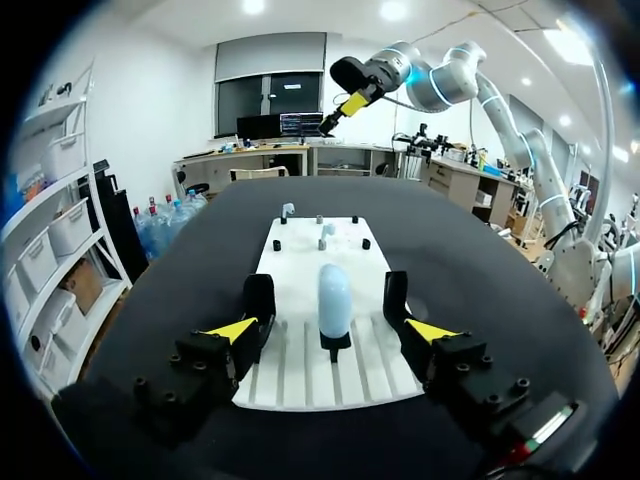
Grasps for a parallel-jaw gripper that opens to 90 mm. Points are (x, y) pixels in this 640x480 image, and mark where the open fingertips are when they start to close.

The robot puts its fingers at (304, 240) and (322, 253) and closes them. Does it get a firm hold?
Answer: No

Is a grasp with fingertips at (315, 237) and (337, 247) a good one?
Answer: Yes

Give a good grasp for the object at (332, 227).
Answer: [[312, 240], [341, 243]]

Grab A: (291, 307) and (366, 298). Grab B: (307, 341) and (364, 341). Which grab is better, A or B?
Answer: A

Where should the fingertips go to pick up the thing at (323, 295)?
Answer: [[302, 314], [363, 313]]

